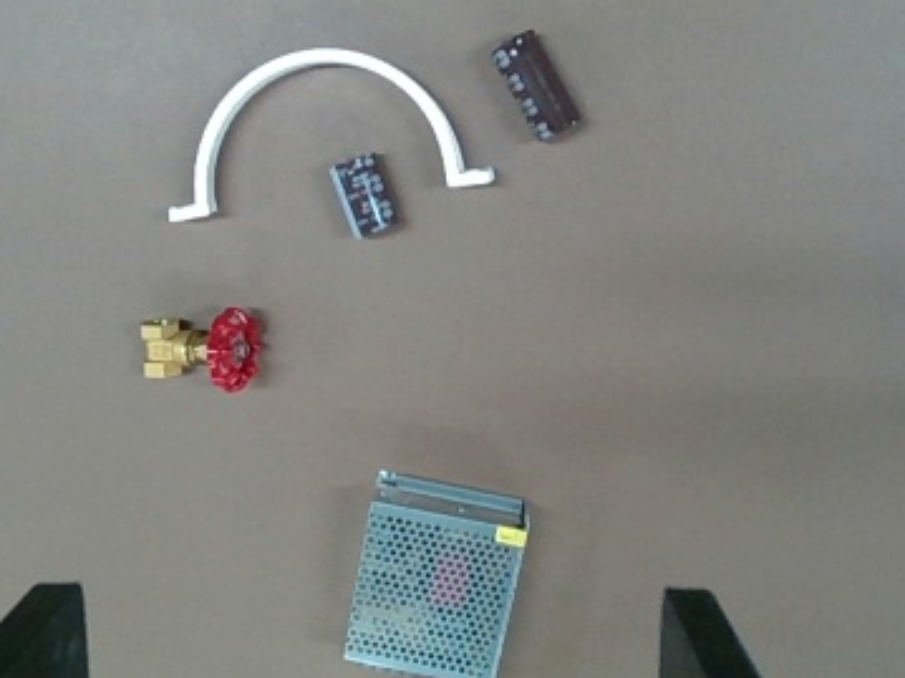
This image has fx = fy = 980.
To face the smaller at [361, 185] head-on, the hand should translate 1.3 inches to the left and 3.0 inches up.
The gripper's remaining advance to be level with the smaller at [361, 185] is 17.0 inches.
